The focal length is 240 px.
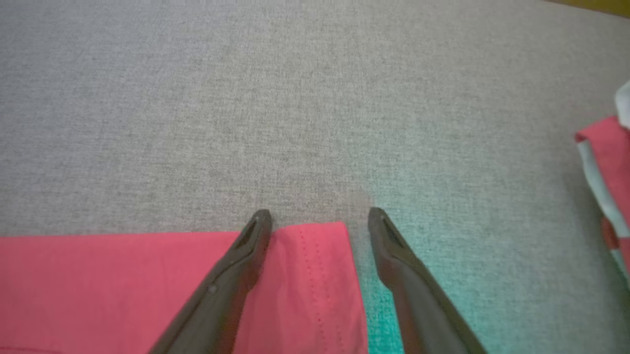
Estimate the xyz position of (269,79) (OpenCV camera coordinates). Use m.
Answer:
(-0.025, -0.064, 0.131)

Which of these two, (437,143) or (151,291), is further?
(437,143)

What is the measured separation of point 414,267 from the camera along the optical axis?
0.07m

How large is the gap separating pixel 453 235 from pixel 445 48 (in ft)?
0.38

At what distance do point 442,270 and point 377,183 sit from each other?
45 mm

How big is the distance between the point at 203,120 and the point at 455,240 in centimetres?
12.9

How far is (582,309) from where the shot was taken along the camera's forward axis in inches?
3.80

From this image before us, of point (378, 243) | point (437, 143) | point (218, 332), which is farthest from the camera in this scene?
point (437, 143)

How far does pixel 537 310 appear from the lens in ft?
0.31

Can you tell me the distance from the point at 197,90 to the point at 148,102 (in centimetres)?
2.5

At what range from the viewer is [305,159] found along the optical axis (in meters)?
0.12

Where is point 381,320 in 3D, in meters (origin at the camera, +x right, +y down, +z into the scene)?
(0.025, 0.047, 0.091)

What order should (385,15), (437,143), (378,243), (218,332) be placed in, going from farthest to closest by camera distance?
(385,15) > (437,143) > (378,243) > (218,332)

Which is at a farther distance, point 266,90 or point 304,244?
point 266,90

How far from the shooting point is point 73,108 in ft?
0.40

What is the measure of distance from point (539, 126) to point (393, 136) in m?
0.08

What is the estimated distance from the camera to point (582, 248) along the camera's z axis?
0.340ft

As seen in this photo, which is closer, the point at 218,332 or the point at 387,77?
the point at 218,332

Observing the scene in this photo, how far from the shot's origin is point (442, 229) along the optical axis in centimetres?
10.2

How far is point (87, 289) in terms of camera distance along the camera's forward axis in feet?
0.30

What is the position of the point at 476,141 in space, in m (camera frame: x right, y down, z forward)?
(0.082, -0.028, 0.122)

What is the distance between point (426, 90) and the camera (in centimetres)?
13.3

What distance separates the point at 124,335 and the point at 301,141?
0.10 m
